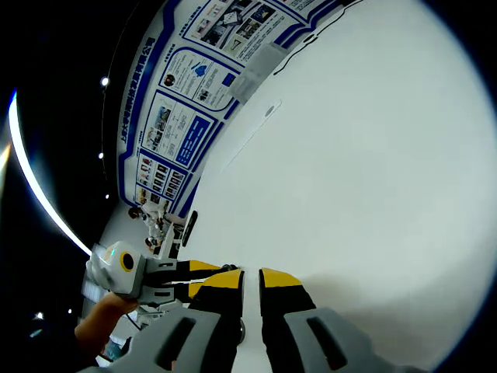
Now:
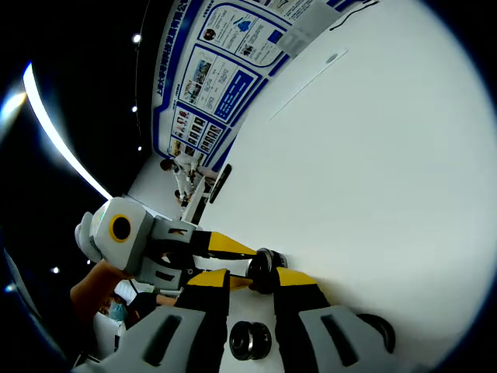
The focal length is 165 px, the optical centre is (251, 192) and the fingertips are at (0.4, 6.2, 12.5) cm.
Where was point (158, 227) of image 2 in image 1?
[150, 264]
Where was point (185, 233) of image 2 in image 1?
[171, 265]
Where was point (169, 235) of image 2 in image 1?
[160, 268]
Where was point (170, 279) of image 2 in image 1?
[167, 294]
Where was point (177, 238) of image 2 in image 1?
[166, 268]
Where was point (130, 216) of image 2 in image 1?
[132, 253]
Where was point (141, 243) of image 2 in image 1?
[140, 275]
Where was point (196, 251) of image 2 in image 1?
[181, 276]
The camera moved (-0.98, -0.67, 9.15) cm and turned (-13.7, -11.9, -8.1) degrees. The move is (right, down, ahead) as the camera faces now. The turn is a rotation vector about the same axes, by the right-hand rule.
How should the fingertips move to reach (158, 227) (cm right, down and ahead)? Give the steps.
In image 1: (150, 264)
Lens distortion: too large to triangulate
Depth by eye: about 16.4 cm
Right of the camera: about -10.6 cm
Down from the camera: about 4.0 cm
From the fingertips = (right, down, depth) - fingertips = (-10.6, 4.0, 16.4) - (0.4, 6.2, 12.5) = (-11.0, -2.2, 3.9) cm
Between the fingers? no
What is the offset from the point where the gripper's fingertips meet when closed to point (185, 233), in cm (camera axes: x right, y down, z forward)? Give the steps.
In image 1: (171, 265)
Lens distortion: too large to triangulate
Depth by eye: about 16.1 cm
Right of the camera: about -7.0 cm
Down from the camera: about 4.3 cm
From the fingertips = (right, down, depth) - fingertips = (-7.0, 4.3, 16.1) - (0.4, 6.2, 12.5) = (-7.4, -1.9, 3.6) cm
Between the fingers? no
